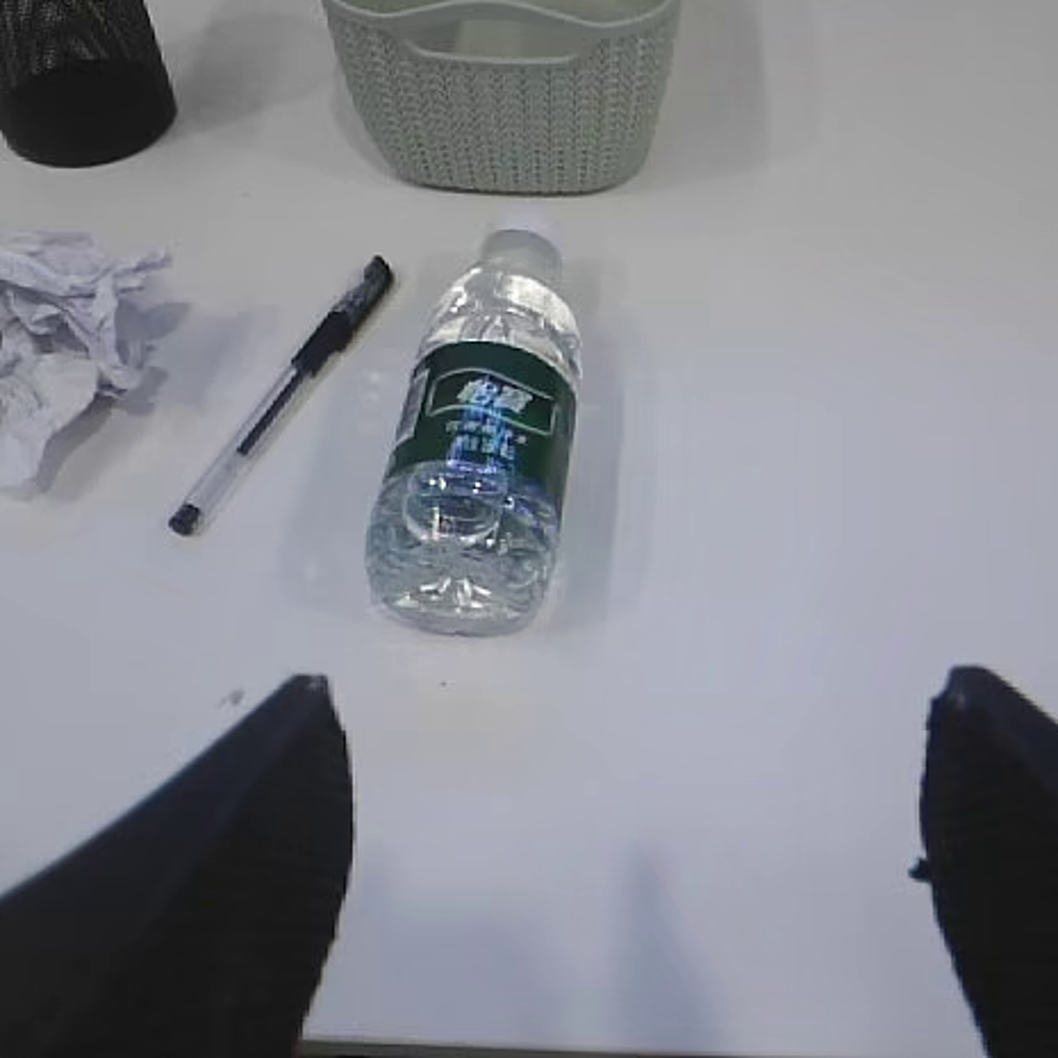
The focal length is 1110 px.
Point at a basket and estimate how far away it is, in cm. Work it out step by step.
Pixel: (497, 78)
Endpoints: (346, 80), (665, 80)
Apparent span = 665 - 346 = 319 px
Physical span ≈ 13.5 cm
Distance from the camera = focal length × physical span / apparent span = 1110 × 13.5 / 319 = 47.0 cm
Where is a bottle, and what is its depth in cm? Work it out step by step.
Pixel: (463, 535)
Endpoints: (402, 410), (570, 452)
Apparent span = √((570 - 402)² + (452 - 410)²) = 173 px
Physical span ≈ 5.7 cm
Distance from the camera = focal length × physical span / apparent span = 1110 × 5.7 / 173 = 36.6 cm
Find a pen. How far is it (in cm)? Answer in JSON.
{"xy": [342, 324], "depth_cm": 45.3}
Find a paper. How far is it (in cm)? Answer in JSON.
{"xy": [42, 294], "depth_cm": 40.0}
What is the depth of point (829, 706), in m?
0.363
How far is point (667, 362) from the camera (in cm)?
45.8
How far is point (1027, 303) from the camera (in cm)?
48.6
